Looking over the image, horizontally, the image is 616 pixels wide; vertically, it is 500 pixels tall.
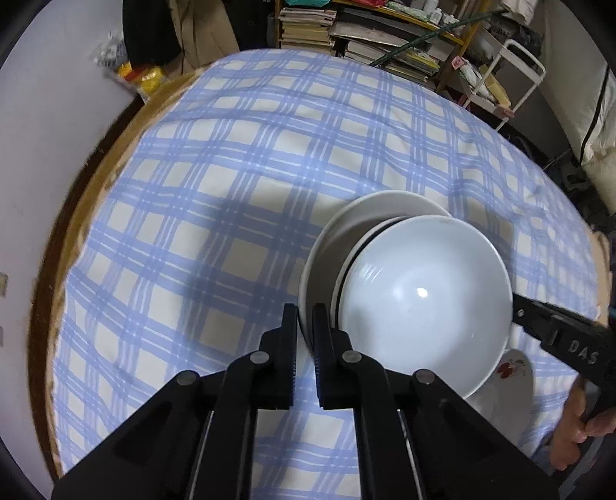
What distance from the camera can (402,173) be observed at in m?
0.208

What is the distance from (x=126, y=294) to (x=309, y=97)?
27.4 cm

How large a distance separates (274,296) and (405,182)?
0.515 feet

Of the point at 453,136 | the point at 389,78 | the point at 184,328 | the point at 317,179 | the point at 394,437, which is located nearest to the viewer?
the point at 394,437

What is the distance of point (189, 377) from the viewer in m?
0.063

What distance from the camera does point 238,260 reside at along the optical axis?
171mm

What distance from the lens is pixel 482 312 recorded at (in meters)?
0.118

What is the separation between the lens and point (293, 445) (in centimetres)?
13.7

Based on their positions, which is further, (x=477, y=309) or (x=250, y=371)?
(x=477, y=309)

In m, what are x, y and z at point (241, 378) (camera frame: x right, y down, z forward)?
(-0.020, 0.040, 0.065)

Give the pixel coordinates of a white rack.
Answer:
[512,73]

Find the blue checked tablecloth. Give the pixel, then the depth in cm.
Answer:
[216, 215], 18.0 cm

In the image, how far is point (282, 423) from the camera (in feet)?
0.462

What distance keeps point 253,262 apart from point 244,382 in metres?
0.114

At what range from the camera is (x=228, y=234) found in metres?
0.176

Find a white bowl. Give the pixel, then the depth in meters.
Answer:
(423, 292), 0.134 meters

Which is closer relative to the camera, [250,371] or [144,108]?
[250,371]

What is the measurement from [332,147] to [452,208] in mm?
133

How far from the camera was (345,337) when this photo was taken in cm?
9.1

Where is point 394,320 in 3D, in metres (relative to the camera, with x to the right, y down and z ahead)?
(0.055, 0.044, 0.135)

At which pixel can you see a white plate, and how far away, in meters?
[369,215], 0.138 meters
